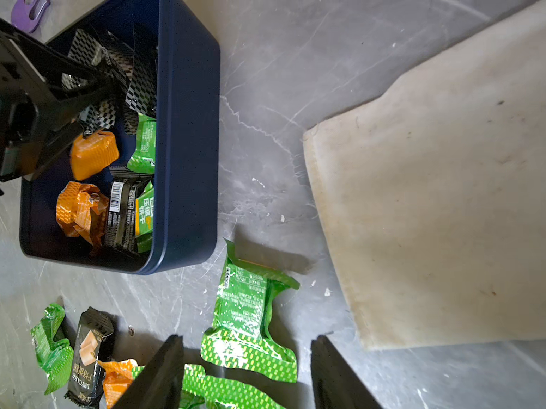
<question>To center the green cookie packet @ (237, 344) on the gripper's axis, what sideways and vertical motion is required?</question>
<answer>left: 0.2 inches, then down: 2.6 inches</answer>
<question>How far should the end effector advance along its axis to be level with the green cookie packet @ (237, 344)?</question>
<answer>1.9 inches</answer>
